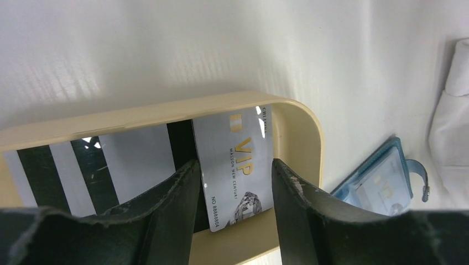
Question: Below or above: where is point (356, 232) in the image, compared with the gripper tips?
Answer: In the image, point (356, 232) is below the gripper tips.

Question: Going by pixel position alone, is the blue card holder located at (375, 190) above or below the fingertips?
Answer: In the camera image, the blue card holder located at (375, 190) is below the fingertips.

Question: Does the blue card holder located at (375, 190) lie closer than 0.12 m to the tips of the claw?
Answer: no

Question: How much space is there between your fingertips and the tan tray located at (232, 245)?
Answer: That's about 0.060 m.

